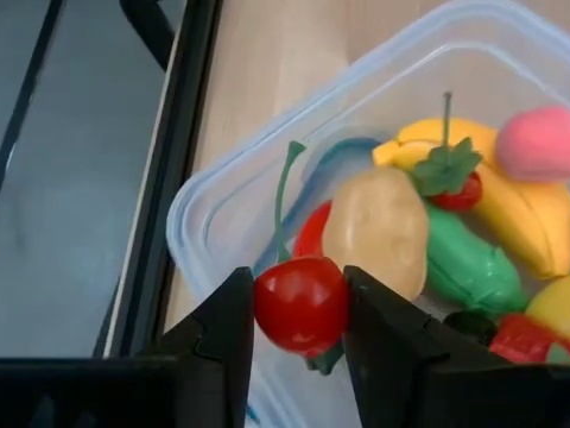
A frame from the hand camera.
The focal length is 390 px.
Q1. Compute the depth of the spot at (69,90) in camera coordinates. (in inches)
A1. around 58.9 inches

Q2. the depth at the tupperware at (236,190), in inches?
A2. around 6.6 inches

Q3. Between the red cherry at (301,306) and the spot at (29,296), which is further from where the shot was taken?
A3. the spot at (29,296)

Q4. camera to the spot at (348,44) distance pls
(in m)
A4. around 0.265 meters

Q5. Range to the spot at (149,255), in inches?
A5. around 8.8 inches

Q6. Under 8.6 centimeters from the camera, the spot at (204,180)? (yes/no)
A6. no

